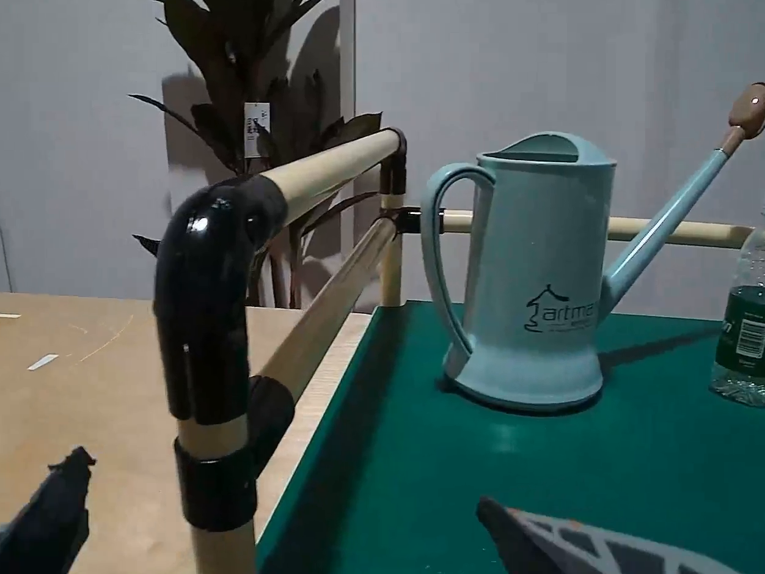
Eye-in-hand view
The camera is 24 cm above the table.
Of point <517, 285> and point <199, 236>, point <199, 236> is higher.
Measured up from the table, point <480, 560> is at 0 cm.
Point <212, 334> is 17 cm above the table.
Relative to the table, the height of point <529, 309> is 9 cm.
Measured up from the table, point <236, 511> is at 10 cm.
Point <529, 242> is 15 cm above the table.
